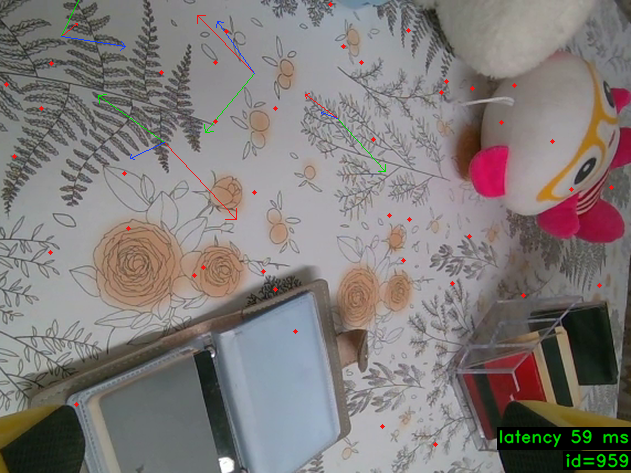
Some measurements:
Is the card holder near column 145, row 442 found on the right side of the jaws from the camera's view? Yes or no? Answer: no
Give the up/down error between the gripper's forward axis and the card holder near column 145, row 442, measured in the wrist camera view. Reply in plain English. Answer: From the hand camera's perspective, the card holder near column 145, row 442 is offset from the gripper centerline by 3 inches down.
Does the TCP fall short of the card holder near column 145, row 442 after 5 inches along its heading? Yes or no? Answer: no
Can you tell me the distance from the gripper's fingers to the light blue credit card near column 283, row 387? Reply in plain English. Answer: The gap from the gripper tips to the light blue credit card near column 283, row 387 is around 6 inches.
